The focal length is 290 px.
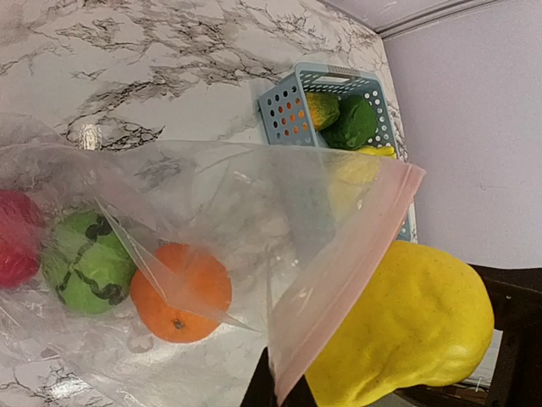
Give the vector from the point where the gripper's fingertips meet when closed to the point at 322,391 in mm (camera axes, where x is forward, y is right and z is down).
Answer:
(5, 17, 20)

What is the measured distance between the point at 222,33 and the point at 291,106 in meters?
0.14

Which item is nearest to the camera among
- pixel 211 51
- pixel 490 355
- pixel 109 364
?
pixel 109 364

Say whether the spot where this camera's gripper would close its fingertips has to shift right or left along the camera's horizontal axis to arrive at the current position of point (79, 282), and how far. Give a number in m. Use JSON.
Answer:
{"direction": "left", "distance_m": 0.135}

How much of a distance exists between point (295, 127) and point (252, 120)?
6.3 cm

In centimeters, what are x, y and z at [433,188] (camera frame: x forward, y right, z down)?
(65.6, 40.1, -5.2)

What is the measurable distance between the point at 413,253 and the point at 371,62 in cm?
61.5

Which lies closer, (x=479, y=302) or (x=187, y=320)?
(x=479, y=302)

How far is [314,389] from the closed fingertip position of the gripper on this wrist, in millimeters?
25

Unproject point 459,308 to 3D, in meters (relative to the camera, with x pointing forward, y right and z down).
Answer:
(0.082, 0.064, 0.034)

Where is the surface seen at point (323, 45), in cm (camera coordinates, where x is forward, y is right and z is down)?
(45.9, 8.5, -29.8)

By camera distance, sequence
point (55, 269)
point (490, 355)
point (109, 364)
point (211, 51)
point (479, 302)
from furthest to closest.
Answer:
point (490, 355)
point (211, 51)
point (109, 364)
point (55, 269)
point (479, 302)

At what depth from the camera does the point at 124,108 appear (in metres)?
0.25

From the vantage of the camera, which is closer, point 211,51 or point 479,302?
point 479,302

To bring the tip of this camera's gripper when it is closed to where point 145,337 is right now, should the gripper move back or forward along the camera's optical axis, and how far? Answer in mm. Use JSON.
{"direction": "forward", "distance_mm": 143}

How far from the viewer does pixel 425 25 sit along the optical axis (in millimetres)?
565

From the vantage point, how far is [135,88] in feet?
0.83

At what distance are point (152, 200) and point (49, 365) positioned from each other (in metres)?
0.19

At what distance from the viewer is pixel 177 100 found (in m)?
0.28

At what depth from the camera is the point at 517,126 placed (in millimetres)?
472

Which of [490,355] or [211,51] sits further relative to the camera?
[490,355]

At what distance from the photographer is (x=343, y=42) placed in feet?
1.66

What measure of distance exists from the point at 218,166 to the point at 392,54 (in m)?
0.64

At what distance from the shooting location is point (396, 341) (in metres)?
0.09

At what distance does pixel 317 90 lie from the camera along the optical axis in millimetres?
396

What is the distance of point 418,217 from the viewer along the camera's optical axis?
69.5 cm

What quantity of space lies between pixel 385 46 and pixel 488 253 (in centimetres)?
60.7
